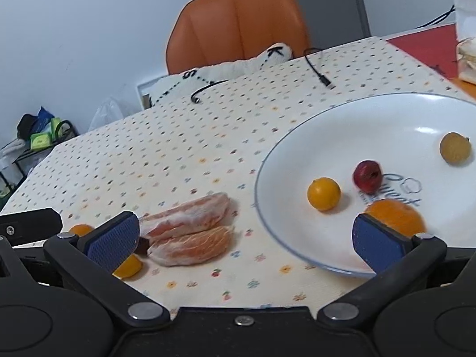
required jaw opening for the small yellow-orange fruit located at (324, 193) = 2.6 centimetres
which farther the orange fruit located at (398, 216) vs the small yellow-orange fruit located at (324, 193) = the small yellow-orange fruit
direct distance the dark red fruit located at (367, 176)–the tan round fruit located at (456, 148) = 7.8 centimetres
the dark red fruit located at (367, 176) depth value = 24.0 centimetres
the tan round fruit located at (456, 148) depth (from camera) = 22.6 centimetres
